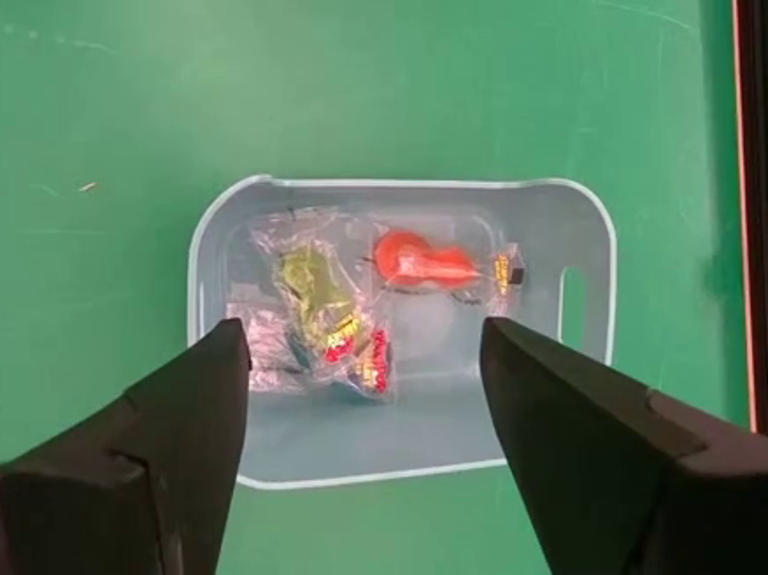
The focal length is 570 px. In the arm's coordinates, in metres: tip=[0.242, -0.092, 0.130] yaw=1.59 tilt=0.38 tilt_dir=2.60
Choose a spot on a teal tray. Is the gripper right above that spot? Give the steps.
Teal tray: at (574, 234)
Spot straight below the gripper: (267, 289)
Gap right in the image ≈ 0.113 m
Gap up in the image ≈ 0.024 m
Image right, in the arm's axes = (cos(yaw), sin(yaw)) = (cos(1.59), sin(1.59)) = (-0.019, 1.000)
Image up, in the arm's axes = (-sin(yaw), cos(yaw)) = (-1.000, -0.019)
Move = gap right × image right + gap up × image up = 0.113 × (-0.019, 1.000) + 0.024 × (-1.000, -0.019) = (-0.026, 0.113) m
New position = tip + move = (0.242, -0.092) + (-0.026, 0.113) = (0.216, 0.021) m
Length of the move = √((-0.026)² + 0.113²) = 0.116 m
Lined up (within 0.02 m)? 0.116 ≥ 0.02, so no
